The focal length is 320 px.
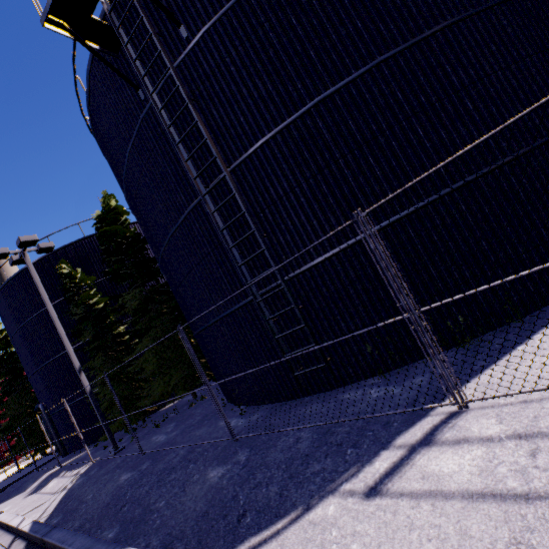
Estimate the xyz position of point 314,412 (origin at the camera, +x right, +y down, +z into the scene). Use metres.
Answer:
(0.86, 3.07, 7.00)

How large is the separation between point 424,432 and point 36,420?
107 feet

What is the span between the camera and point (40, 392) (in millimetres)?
21419

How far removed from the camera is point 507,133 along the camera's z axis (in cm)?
682

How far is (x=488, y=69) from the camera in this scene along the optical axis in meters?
7.00

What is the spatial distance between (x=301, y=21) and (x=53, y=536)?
12.7m

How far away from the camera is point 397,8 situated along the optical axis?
7123 millimetres

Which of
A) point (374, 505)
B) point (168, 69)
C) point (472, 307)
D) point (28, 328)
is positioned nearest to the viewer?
point (374, 505)

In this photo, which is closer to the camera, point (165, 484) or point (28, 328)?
point (165, 484)

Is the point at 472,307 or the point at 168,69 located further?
the point at 168,69

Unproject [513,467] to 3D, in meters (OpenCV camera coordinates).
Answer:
(2.45, 1.99, 3.28)

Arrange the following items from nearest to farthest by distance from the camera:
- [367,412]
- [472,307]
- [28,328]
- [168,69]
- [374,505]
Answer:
1. [374,505]
2. [367,412]
3. [472,307]
4. [168,69]
5. [28,328]

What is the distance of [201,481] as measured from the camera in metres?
6.57

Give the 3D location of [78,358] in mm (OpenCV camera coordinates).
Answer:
(-12530, 5373, 19842)

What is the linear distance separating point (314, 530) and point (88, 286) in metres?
19.2

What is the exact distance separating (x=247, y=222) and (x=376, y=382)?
15.8 feet

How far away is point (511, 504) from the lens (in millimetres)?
2965

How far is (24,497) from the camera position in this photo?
612 inches

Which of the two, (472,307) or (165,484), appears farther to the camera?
(165,484)

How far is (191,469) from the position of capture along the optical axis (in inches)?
294

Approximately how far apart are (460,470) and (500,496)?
503mm

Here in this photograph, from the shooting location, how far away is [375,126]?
705 centimetres

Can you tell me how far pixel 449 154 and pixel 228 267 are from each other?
5729mm
